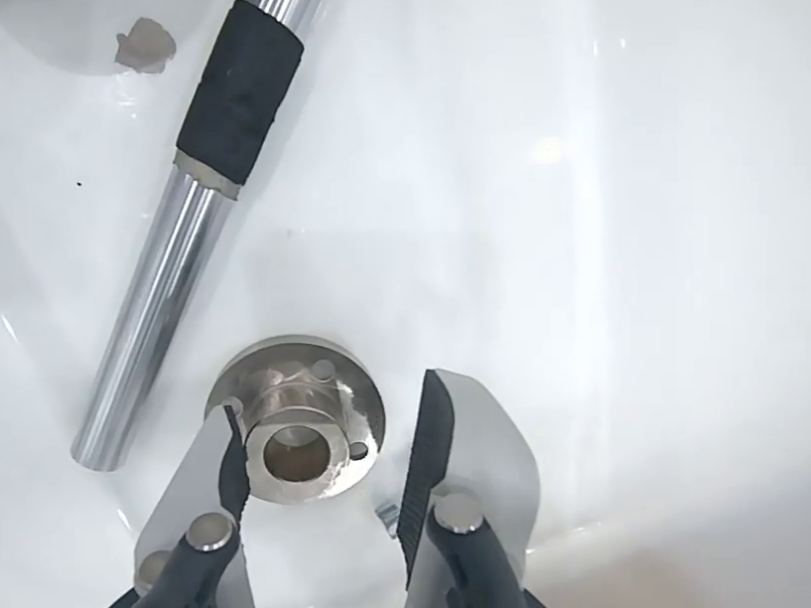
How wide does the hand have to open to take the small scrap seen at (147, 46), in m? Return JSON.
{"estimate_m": 0.014}
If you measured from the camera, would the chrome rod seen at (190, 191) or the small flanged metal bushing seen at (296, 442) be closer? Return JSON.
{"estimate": "chrome rod"}
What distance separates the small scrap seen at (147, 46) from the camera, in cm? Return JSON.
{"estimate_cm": 11.5}
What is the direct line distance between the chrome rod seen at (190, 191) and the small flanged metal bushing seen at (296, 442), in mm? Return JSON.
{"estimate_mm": 75}
